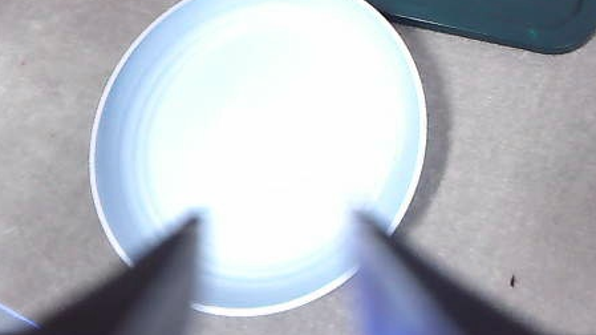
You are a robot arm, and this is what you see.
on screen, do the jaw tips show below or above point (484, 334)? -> Above
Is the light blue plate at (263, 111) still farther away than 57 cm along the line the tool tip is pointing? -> No
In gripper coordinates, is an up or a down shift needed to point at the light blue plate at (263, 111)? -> Down
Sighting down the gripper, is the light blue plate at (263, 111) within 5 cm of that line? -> No
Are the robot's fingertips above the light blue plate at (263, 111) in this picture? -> No
